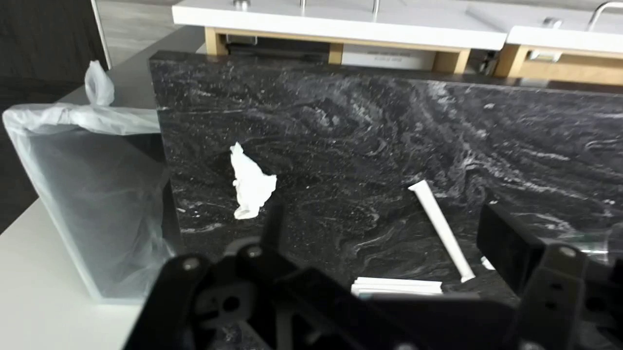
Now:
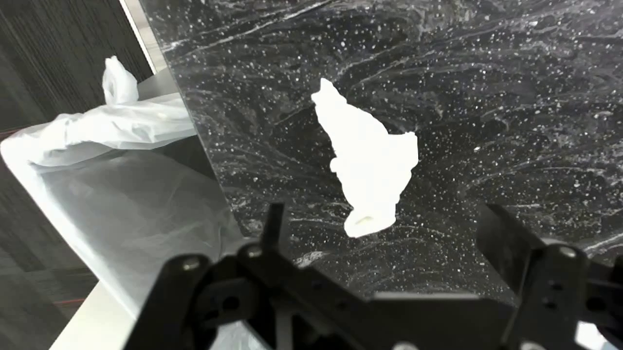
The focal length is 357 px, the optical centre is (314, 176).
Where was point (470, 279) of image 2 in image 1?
[301, 252]
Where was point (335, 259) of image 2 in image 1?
[228, 229]
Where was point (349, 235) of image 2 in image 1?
[235, 217]
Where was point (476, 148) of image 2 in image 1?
[307, 187]
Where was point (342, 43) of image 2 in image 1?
[249, 128]
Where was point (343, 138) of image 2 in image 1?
[243, 169]
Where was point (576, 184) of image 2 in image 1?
[352, 212]
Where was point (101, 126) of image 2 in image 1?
[89, 118]
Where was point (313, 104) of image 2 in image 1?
[230, 150]
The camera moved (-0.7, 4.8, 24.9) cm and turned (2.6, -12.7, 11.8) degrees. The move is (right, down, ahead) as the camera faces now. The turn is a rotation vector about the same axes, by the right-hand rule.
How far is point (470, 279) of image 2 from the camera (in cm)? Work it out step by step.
Same point in image 1: (301, 252)
Lens distortion: small
Without the rotation = (301, 252) rotated by (-2.6, 12.7, -11.8) degrees = (399, 264)
Shift in x = 399 - 470 = -71 px
Pixels from centre = 399 - 314 = 85 px
Depth = (focal length * move right - pixels from centre * move ahead) / shift = (357 * (-0.7) - 85 * 24.9) / (-71) = (-249.9 - 2116.5) / (-71) = -2366.4 / (-71) = 33.3 cm
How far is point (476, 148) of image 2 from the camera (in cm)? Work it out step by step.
Same point in image 1: (307, 187)
Lens distortion: small
Without the rotation = (307, 187) rotated by (-2.6, 12.7, -11.8) degrees = (391, 197)
Shift in x = 391 - 476 = -85 px
Pixels from centre = 391 - 314 = 77 px
Depth = (focal length * move right - pixels from centre * move ahead) / shift = (357 * (-0.7) - 77 * 24.9) / (-85) = (-249.9 - 1917.3) / (-85) = -2167.2 / (-85) = 25.5 cm
